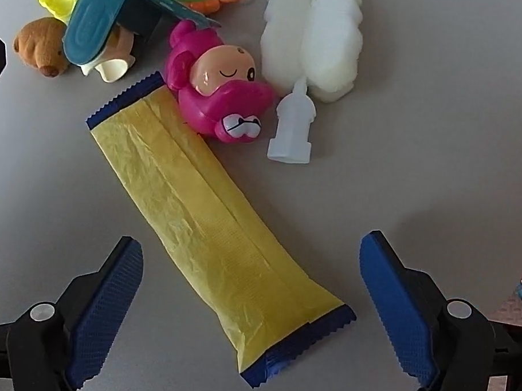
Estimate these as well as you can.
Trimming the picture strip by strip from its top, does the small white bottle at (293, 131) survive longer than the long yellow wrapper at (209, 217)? no
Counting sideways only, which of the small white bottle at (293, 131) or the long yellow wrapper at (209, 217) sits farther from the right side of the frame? the long yellow wrapper
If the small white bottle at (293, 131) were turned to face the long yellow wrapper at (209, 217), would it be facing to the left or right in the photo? left
